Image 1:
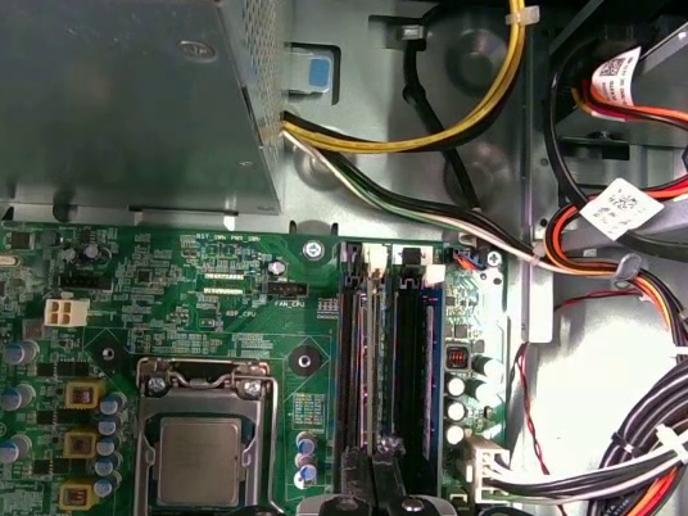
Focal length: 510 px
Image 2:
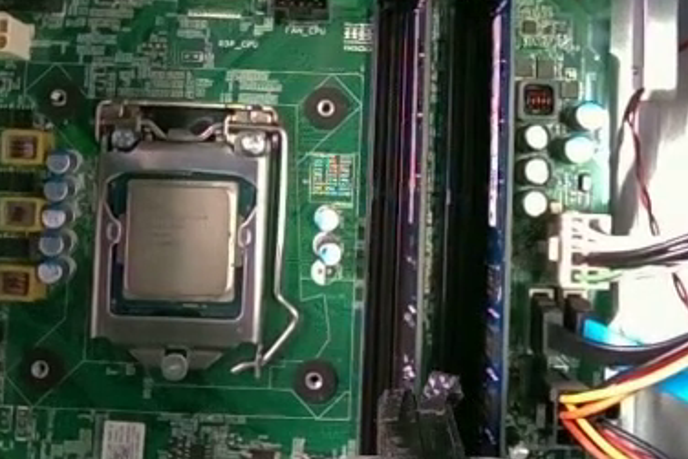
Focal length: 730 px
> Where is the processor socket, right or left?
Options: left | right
left
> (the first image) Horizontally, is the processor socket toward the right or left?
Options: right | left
left
